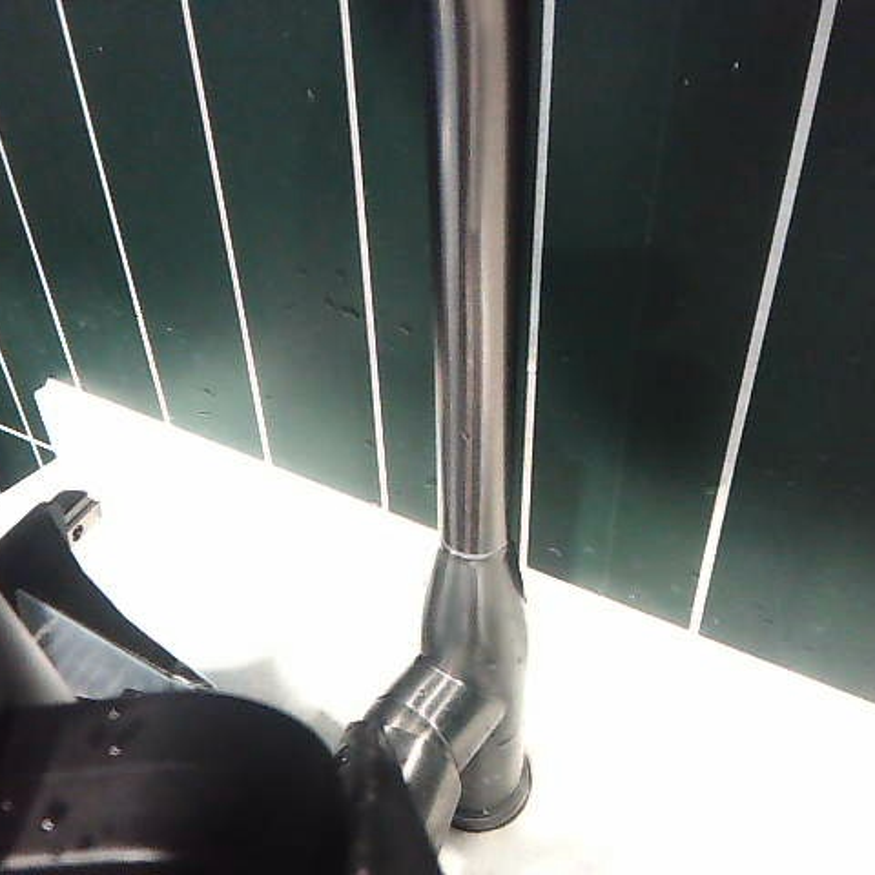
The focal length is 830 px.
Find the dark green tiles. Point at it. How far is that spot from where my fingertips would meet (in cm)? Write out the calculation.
Where the fingertips would meet: pixel (341, 757), depth: about 9.6 cm
Dark green tiles: pixel (646, 274), depth: about 27.7 cm
Ahead = object depth - fingertip depth = 27.7 - 9.6 = 18.1 cm
Right of the fingertips: about 8.5 cm
Down from the fingertips: about -9.1 cm
Straight-line distance = sqrt(ahead^2 + right^2 + down^2) = sqrt(18.1^2 + 8.5^2 + (-9.1)^2) = 22.0 cm
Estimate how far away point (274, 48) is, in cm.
31.1
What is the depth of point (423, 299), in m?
0.33
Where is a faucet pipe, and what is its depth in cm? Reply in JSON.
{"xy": [476, 274], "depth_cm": 20.9}
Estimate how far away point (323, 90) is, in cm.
30.8
